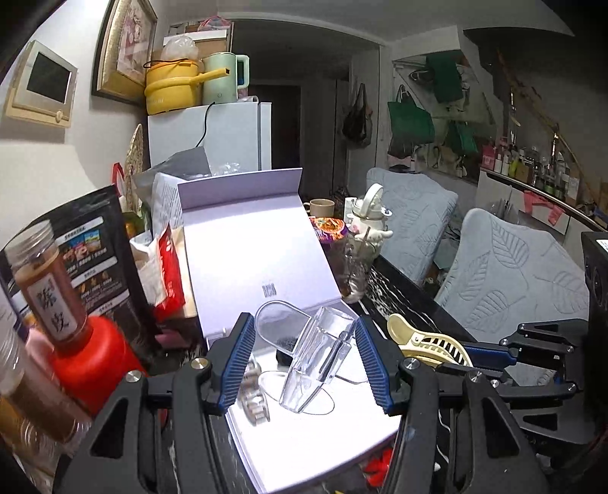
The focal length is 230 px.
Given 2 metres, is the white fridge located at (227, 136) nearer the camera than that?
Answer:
yes
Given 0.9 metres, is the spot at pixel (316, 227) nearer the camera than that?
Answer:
yes
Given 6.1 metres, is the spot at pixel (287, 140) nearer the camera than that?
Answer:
yes
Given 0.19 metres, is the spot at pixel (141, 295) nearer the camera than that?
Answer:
no
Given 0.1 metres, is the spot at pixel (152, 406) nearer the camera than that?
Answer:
yes
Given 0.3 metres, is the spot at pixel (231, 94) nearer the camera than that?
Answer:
no
